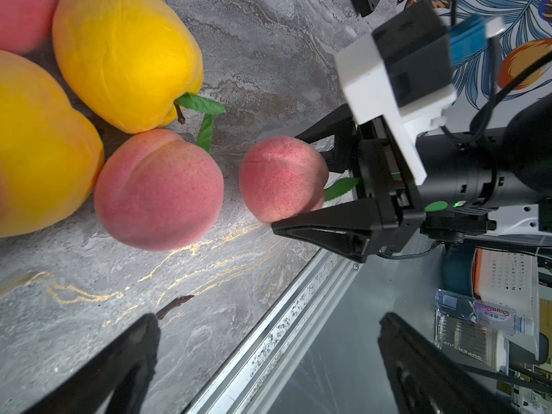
Which edge of the smooth bright-yellow peach at x=128, y=61, right or left as the camera sees it, should a person grab to hold it at the end nearest the gripper? Format: JSON
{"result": "right"}
If the orange-yellow peach at x=6, y=143 and the smooth bright-yellow peach at x=128, y=61 were swept rightward together in the camera's view, which of the orange-yellow peach at x=6, y=143 or the smooth bright-yellow peach at x=128, y=61 would be at the back, liable to be bumped from behind? Format: JSON
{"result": "the orange-yellow peach"}
Taking the top-left corner as the origin, which would have the minimum y pixel coordinate, the orange-yellow peach at x=6, y=143 or the smooth bright-yellow peach at x=128, y=61? Format: JSON
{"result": "the smooth bright-yellow peach"}
Does the orange-yellow peach at x=6, y=143 fall inside the left half of the frame? Format: JSON
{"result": "yes"}
Zoomed in at the bottom of this image and scrolling up, which of the smooth bright-yellow peach at x=128, y=61 or the orange-yellow peach at x=6, y=143 comes into view first? Format: JSON
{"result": "the orange-yellow peach"}
